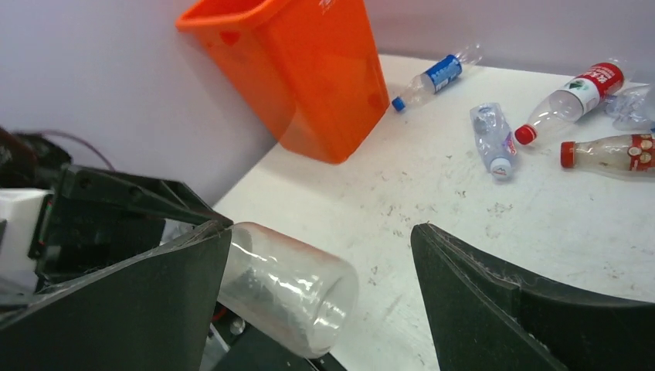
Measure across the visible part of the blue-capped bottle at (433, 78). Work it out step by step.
Actual size ≈ 24.1 cm
Edges: (395, 109), (478, 44)
Size in the image = sqrt((478 - 395)^2 + (109 - 44)^2) = 105 px
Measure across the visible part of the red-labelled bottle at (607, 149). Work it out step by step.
Actual size ≈ 5.1 cm
Edges: (607, 137), (607, 171)
Size in the image = 171 - 137 = 34 px
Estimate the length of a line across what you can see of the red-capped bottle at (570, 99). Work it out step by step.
Actual size ≈ 5.9 cm
Edges: (562, 87), (581, 116)
Size in the image = sqrt((581 - 562)^2 + (116 - 87)^2) = 35 px
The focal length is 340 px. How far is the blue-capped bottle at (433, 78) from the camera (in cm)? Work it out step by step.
Depth = focal length * actual size / size in the image = 340 * 24.1 / 105 = 78.0 cm
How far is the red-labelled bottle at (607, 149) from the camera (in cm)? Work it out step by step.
Depth = focal length * actual size / size in the image = 340 * 5.1 / 34 = 51.0 cm
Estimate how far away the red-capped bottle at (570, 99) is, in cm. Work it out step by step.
Depth = focal length * actual size / size in the image = 340 * 5.9 / 35 = 57.3 cm
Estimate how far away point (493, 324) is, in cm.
7.8
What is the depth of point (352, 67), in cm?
68.8
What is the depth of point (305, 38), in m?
0.571
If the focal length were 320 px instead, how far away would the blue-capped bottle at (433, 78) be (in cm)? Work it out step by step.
Depth = focal length * actual size / size in the image = 320 * 24.1 / 105 = 73.4 cm
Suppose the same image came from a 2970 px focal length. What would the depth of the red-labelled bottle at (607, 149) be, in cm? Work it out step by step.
Depth = focal length * actual size / size in the image = 2970 * 5.1 / 34 = 445.5 cm
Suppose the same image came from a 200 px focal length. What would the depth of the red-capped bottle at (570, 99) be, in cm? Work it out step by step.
Depth = focal length * actual size / size in the image = 200 * 5.9 / 35 = 33.7 cm
